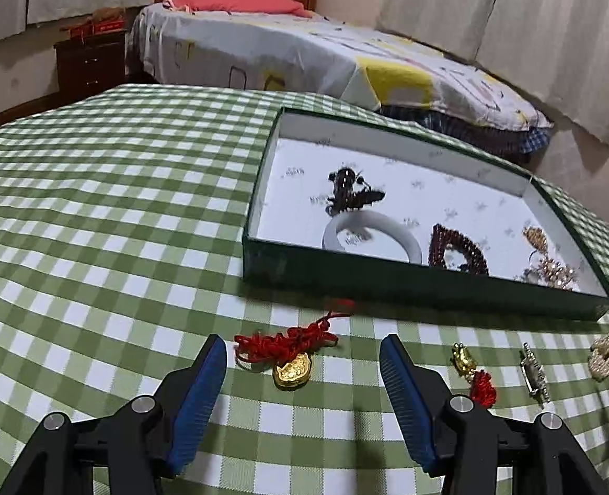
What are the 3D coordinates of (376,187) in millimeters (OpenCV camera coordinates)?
(65, -55, 286)

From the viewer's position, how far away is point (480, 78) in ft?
3.778

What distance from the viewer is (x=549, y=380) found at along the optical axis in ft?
0.529

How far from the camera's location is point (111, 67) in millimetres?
1496

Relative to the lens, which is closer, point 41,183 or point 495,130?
point 41,183

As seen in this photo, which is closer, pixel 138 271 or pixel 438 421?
pixel 438 421

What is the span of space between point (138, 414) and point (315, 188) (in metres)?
0.225

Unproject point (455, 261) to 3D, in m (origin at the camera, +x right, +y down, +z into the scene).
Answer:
(0.117, 0.010, 0.231)

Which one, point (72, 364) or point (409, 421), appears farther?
point (72, 364)

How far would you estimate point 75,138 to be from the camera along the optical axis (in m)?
0.282

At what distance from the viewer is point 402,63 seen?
59.6cm

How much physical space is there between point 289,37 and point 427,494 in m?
0.758

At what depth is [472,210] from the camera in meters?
0.298

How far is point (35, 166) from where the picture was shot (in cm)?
23.4

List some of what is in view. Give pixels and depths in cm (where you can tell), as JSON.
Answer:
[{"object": "silver brooch", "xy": [533, 372], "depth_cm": 15.7}, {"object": "dark nightstand", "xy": [89, 60], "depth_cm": 136.7}, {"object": "dark green tray", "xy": [420, 291], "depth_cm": 18.0}, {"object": "red tassel", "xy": [474, 372], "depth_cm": 15.5}, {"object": "white bangle", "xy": [371, 237]}]

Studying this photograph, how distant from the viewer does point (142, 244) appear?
0.189m

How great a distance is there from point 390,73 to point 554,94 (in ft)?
4.315

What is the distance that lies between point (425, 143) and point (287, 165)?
0.162 m
